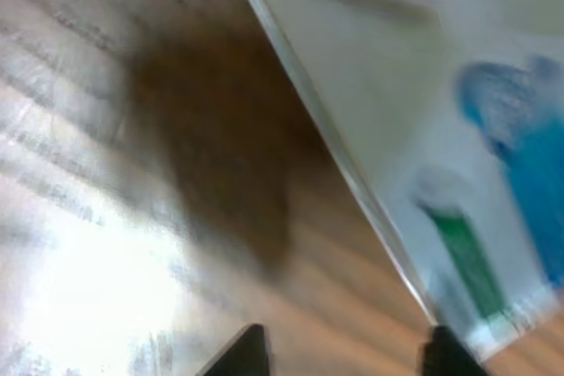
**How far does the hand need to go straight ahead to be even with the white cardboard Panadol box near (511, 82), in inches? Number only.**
0.2

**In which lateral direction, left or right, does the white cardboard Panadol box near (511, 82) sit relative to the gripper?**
right

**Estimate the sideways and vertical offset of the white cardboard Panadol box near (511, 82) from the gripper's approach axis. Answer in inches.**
1.1 right / 2.0 up

